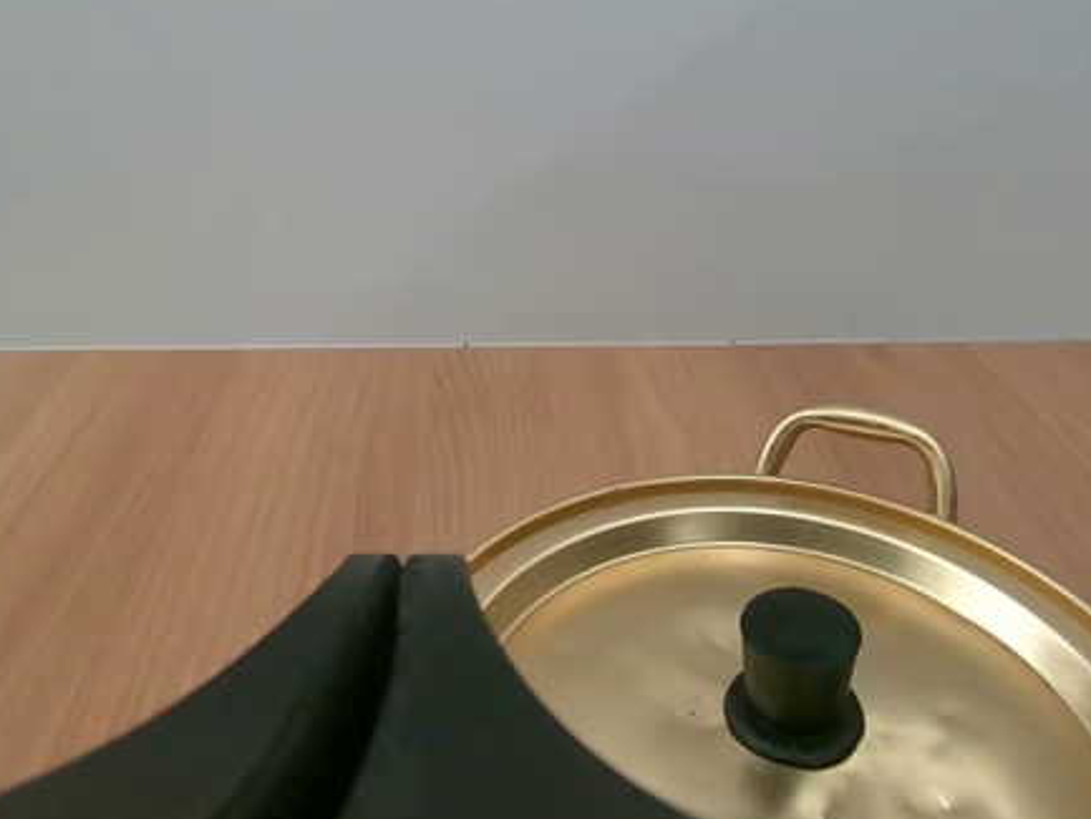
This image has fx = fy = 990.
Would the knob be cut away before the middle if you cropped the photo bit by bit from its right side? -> yes
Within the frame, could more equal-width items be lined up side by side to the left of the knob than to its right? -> yes
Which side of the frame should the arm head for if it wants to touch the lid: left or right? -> right
